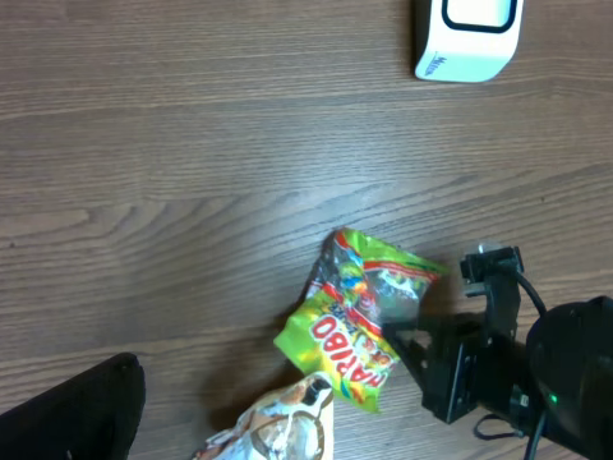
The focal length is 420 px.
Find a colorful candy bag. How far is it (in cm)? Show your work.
Pixel: (373, 280)
Opposite edges: (327, 373), (389, 244)
Size in the image = sqrt((389 - 327)**2 + (373 - 244)**2) = 143 px
Physical size ~ 12.9 cm
Depth = focal length * physical size / size in the image = 420 * 12.9 / 143 = 37.9 cm
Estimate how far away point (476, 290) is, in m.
0.327
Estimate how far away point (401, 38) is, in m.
0.433
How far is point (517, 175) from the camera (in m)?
0.454
